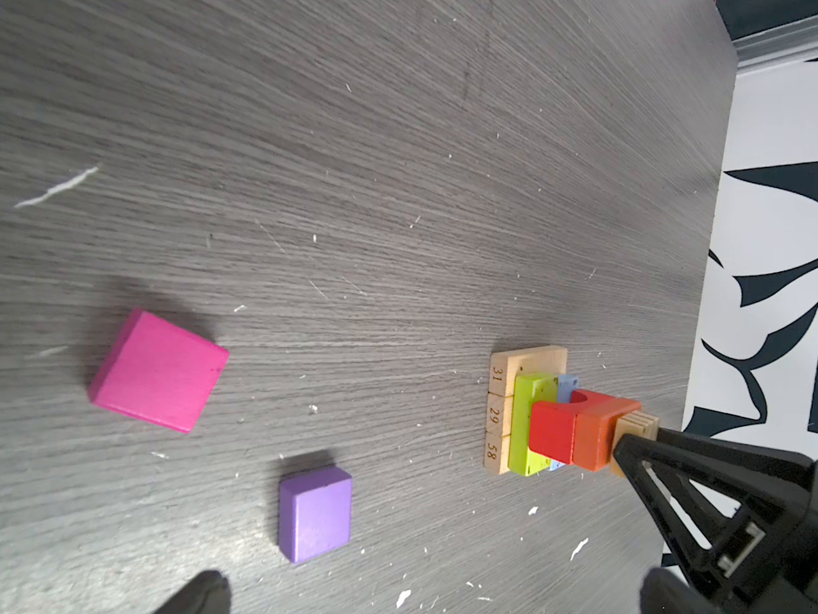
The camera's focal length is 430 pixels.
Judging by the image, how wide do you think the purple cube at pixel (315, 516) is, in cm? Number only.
3.2
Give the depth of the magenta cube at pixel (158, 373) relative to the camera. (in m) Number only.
0.137
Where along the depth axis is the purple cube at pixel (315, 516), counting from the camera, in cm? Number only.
18.5
